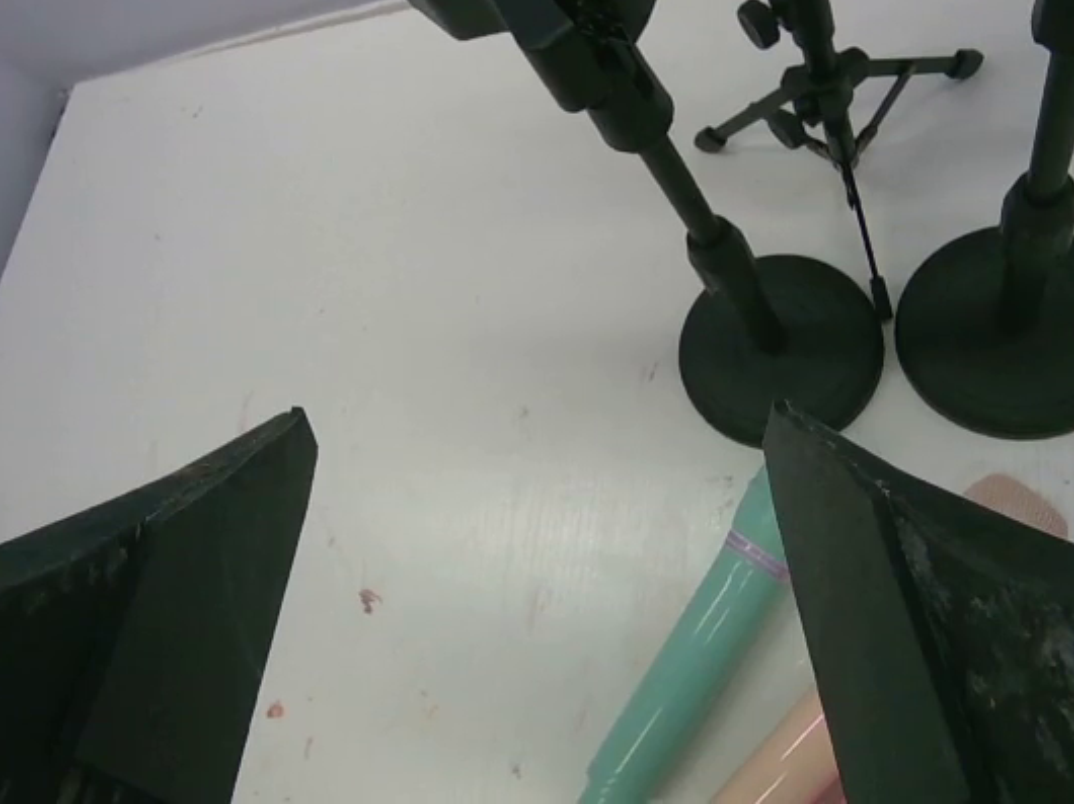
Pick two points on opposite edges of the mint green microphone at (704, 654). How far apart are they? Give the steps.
True size ≈ 3.2 cm
Opposite edges: (670, 635), (732, 670)
Apparent size = √((732 − 670)² + (670 − 635)²) = 71 px
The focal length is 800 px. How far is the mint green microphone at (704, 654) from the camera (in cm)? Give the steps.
Distance from the camera = focal length × true size ÷ apparent size = 800 × 3.2 ÷ 71 = 36.1 cm
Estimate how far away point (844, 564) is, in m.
0.108
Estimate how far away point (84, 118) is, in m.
0.838
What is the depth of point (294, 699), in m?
0.493
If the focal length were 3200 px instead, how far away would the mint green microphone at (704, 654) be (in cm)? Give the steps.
Distance from the camera = focal length × true size ÷ apparent size = 3200 × 3.2 ÷ 71 = 144.2 cm
